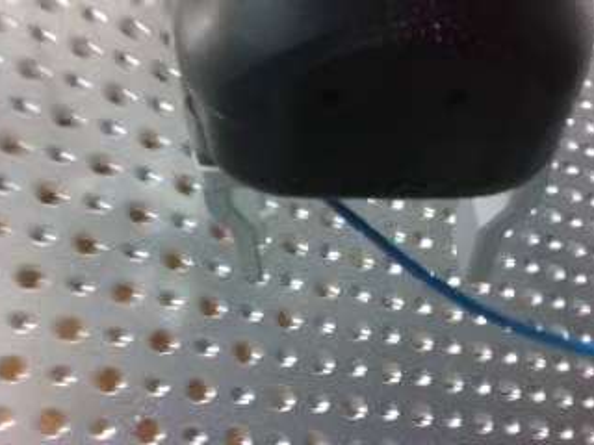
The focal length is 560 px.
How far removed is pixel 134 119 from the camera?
0.209 meters

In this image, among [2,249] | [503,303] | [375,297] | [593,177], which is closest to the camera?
[2,249]

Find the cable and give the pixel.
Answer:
(413, 264)

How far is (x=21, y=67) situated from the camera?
200mm

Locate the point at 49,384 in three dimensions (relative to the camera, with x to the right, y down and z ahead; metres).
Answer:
(-0.075, 0.050, 0.175)

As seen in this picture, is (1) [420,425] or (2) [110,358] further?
(1) [420,425]

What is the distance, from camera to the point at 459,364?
0.742ft

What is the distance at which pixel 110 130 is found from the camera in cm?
20.6

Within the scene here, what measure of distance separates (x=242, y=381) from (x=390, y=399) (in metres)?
0.058

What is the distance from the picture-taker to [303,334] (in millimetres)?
207

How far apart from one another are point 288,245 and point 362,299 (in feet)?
0.119

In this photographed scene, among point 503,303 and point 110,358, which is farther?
point 503,303

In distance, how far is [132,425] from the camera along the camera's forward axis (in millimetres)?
179

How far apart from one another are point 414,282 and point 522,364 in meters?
0.060

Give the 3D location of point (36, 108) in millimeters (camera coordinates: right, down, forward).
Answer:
(-89, -39, 198)

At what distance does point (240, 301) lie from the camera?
0.664 feet

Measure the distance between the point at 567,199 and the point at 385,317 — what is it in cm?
12.3

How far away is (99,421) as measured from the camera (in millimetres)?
176
